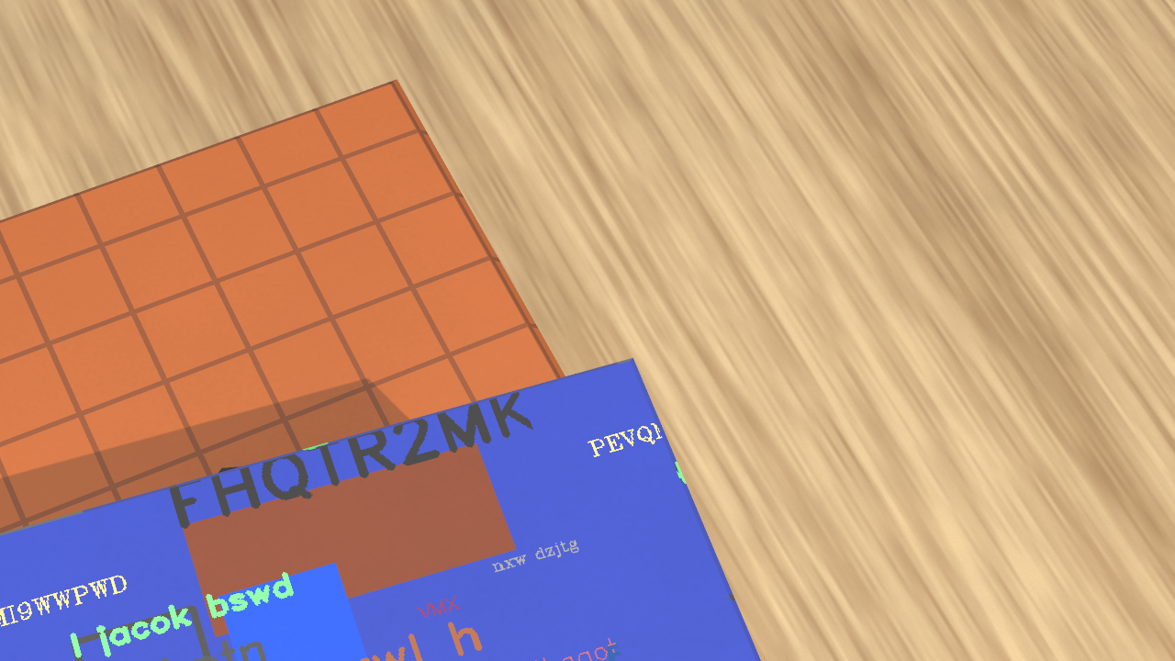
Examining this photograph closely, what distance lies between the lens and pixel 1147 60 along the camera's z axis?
132.1 cm

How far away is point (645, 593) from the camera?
323 millimetres

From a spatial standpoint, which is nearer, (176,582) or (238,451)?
(176,582)

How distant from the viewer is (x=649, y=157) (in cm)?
127.0

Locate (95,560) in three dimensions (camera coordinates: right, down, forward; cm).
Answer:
(-6.4, 3.0, 32.2)

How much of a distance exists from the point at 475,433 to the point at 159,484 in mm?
102

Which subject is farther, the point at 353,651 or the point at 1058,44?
the point at 1058,44

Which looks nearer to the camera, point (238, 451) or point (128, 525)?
point (128, 525)

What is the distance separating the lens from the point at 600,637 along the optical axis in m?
0.32

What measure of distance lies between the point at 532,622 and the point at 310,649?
0.094 ft

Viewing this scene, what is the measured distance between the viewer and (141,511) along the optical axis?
326 mm

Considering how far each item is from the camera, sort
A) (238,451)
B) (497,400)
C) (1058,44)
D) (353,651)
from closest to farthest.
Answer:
(353,651)
(497,400)
(238,451)
(1058,44)

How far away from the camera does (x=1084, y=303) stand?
1.24 m

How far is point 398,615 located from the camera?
32.0 cm

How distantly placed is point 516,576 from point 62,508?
4.74 inches

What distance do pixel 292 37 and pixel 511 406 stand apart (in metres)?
0.99

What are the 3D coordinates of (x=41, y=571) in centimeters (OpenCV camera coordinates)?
(-7.0, 3.1, 32.0)

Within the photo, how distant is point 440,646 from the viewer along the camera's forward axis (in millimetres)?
318

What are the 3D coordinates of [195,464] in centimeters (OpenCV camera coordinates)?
(-6.6, 2.3, 42.0)

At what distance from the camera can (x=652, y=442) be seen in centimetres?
33.5

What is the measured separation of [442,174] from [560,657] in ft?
0.51

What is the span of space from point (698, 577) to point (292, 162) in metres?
0.16

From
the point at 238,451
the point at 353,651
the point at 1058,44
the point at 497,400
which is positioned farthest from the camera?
the point at 1058,44
